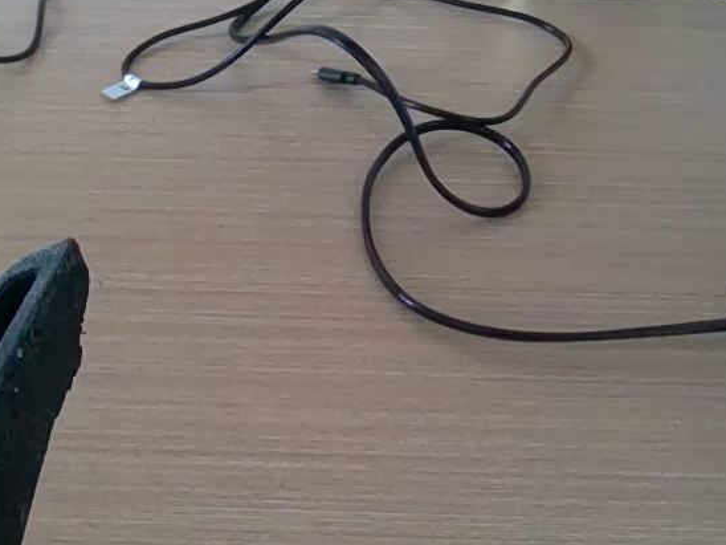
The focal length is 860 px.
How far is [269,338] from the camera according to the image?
30.5 cm

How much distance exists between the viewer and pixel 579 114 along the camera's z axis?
15.77 inches

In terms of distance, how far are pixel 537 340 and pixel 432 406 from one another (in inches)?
1.87

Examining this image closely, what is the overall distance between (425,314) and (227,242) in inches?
3.38

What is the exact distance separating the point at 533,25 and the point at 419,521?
29.3cm

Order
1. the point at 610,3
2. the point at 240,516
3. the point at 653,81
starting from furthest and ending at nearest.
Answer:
the point at 610,3 → the point at 653,81 → the point at 240,516

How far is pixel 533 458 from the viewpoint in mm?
273

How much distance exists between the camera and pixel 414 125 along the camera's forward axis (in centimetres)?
38.1

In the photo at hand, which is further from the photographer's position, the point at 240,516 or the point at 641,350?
the point at 641,350

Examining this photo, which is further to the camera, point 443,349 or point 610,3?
point 610,3

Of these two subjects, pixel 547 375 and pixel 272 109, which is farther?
pixel 272 109

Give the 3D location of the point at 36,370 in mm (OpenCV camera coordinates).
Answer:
(-37, 11, 97)

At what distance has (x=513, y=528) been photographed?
25.6 cm

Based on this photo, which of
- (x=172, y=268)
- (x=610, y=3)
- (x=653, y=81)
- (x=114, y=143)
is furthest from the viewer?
(x=610, y=3)

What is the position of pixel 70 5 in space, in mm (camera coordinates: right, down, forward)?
(-157, -144, 460)

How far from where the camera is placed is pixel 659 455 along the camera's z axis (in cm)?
27.5

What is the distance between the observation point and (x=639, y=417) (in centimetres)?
28.5

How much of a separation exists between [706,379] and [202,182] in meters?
0.21

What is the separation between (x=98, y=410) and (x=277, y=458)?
6.3cm

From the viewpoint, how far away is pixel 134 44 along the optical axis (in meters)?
0.44

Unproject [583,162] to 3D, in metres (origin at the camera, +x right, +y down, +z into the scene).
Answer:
(0.097, -0.048, 0.376)

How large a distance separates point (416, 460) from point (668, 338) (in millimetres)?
107

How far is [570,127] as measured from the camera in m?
0.39
